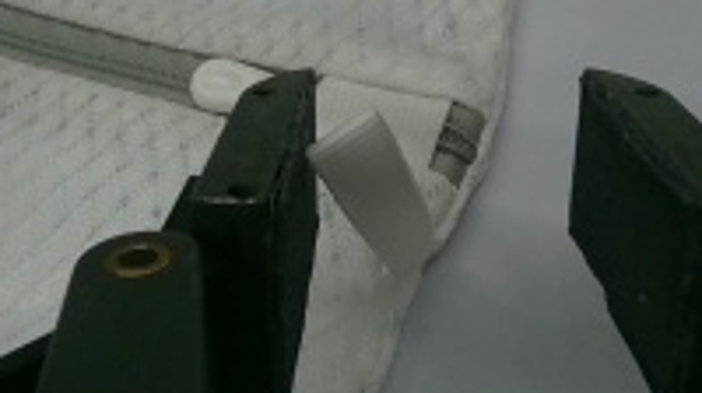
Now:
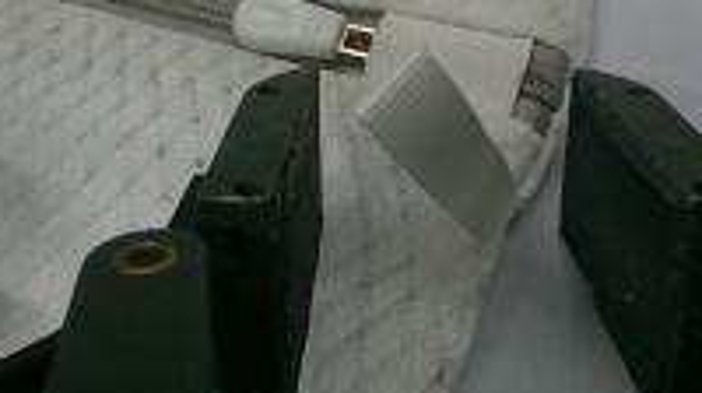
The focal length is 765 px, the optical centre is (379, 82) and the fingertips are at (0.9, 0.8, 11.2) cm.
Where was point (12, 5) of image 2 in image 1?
out of view
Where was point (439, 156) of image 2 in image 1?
[372, 199]
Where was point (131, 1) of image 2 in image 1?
[101, 67]
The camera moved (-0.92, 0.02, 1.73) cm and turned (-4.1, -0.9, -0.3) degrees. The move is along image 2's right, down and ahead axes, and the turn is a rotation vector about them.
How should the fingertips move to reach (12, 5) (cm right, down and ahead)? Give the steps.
In image 1: out of view, so can't triangulate
Depth by eye ~ 14.3 cm
Right of the camera = (x - centre x) * depth / focal length = (12 - 379) * 14.3 / 765 = -6.9 cm
Down from the camera = (y - centre y) * depth / focal length = (5 - 82) * 14.3 / 765 = -1.4 cm
Offset = (right, down, depth) - fingertips = (-6.9, -1.4, 14.3) - (0.9, 0.8, 11.2) = (-7.8, -2.2, 3.1) cm
Between the fingers? no
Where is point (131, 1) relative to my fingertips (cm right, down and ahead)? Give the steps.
In image 1: (101, 67)
Lens distortion: small, but the shift is too small to rely on once the turn is undone
Depth by eye ~ 14.1 cm
Right of the camera = (x - centre x) * depth / focal length = (131 - 379) * 14.1 / 765 = -4.6 cm
Down from the camera = (y - centre y) * depth / focal length = (1 - 82) * 14.1 / 765 = -1.5 cm
Offset = (right, down, depth) - fingertips = (-4.6, -1.5, 14.1) - (0.9, 0.8, 11.2) = (-5.5, -2.3, 2.9) cm
Between the fingers? no
